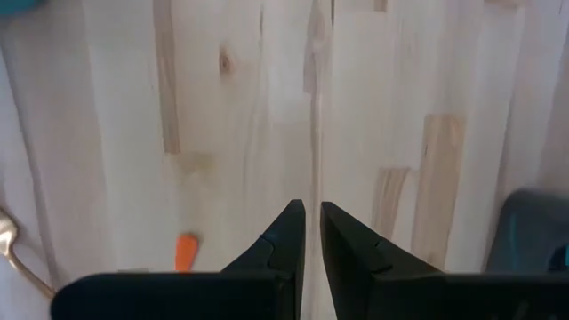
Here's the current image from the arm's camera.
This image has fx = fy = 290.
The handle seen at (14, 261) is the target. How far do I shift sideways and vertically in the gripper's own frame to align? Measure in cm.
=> 21.8 cm left, 9.0 cm down
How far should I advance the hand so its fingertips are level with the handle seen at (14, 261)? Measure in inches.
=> about 3.2 in
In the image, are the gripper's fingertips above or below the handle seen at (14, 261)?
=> above
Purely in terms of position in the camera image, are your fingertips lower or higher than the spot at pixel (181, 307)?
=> higher
